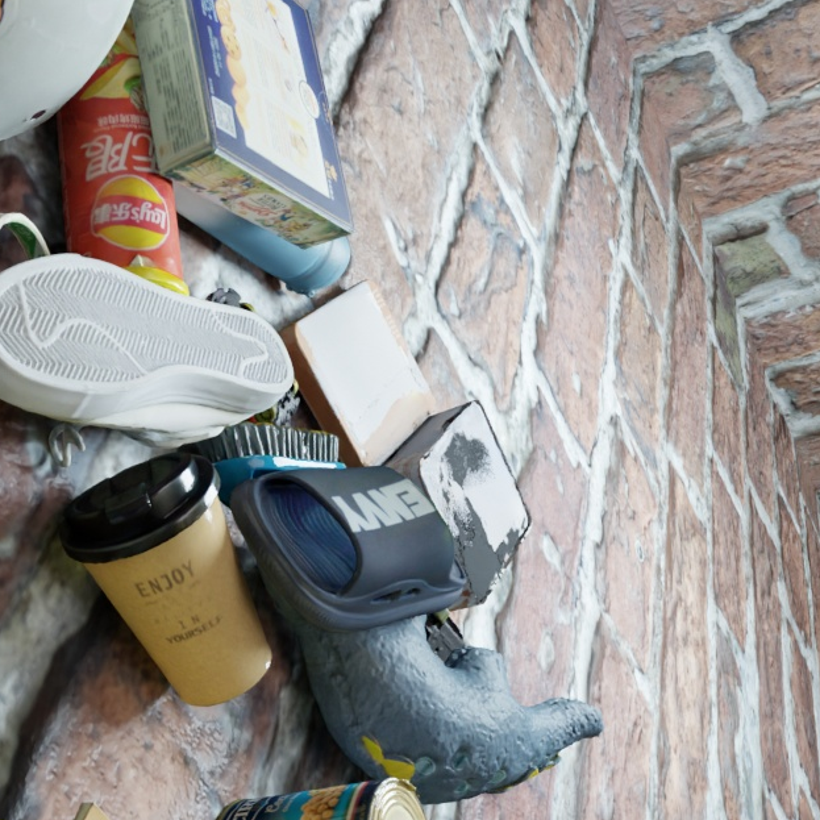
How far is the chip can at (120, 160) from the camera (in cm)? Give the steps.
Opposite edges: (127, 27), (164, 287)
Real size across the line of sight ≈ 16.2 cm
Apparent size = √((164 − 127)² + (287 − 27)²) = 263 px
Focal length ≈ 1210 px
Distance from the camera = focal length × real size ÷ apparent size = 1210 × 16.2 ÷ 263 = 74.5 cm
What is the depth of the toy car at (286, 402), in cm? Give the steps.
Opposite edges: (230, 287), (282, 426)
Real size across the line of sight ≈ 10.4 cm
Apparent size = √((282 − 230)² + (426 − 287)²) = 148 px
Distance from the camera = focal length × real size ÷ apparent size = 1210 × 10.4 ÷ 148 = 85.0 cm
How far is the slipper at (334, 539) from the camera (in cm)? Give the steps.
Opposite edges: (245, 540), (455, 540)
Real size across the line of sight ≈ 13.3 cm
Apparent size = 455 − 245 = 210 px
Distance from the camera = focal length × real size ÷ apparent size = 1210 × 13.3 ÷ 210 = 76.6 cm
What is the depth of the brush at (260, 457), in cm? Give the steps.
Opposite edges: (217, 476), (338, 438)
Real size across the line of sight ≈ 8.6 cm
Apparent size = √((338 − 217)² + (476 − 438)²) = 127 px
Distance from the camera = focal length × real size ÷ apparent size = 1210 × 8.6 ÷ 127 = 81.9 cm
